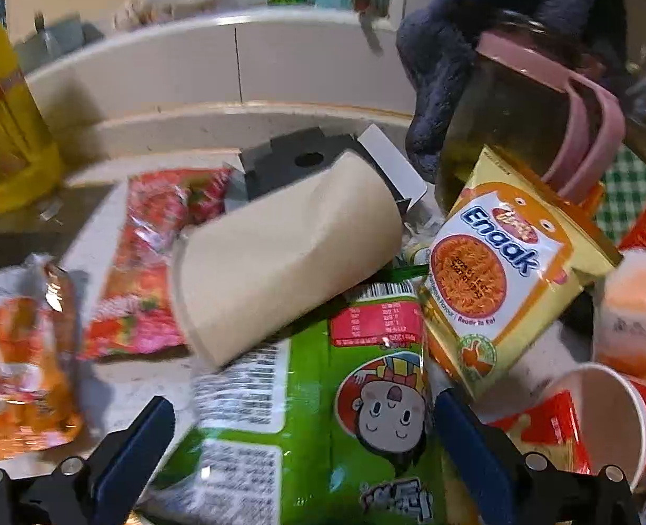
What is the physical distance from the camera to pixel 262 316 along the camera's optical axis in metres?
0.101

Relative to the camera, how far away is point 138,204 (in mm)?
163

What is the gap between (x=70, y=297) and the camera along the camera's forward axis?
0.152 m

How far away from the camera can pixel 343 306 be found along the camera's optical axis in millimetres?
114

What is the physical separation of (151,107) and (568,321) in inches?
14.23

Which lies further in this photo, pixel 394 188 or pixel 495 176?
pixel 394 188

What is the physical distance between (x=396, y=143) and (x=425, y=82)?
0.054m

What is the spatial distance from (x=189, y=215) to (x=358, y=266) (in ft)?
0.340

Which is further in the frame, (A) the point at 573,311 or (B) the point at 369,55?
(B) the point at 369,55

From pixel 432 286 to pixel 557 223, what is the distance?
0.068 metres

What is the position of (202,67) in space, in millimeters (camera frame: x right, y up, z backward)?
(-93, 162, -216)

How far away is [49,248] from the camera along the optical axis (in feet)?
0.613

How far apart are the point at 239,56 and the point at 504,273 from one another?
23.3 centimetres

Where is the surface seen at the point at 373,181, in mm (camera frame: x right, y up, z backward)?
(18, 29, -113)

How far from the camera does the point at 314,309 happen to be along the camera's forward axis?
0.372 ft

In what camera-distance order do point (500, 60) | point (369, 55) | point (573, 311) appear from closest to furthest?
point (500, 60) → point (573, 311) → point (369, 55)

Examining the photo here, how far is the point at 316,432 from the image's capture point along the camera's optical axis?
85 mm

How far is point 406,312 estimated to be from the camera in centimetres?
11.1

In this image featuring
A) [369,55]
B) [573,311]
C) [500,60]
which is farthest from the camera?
[369,55]

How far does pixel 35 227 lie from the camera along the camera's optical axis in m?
0.205

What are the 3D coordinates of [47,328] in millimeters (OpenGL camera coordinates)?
(-145, -29, -122)

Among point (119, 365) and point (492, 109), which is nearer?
point (119, 365)

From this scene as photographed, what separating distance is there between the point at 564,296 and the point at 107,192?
317mm
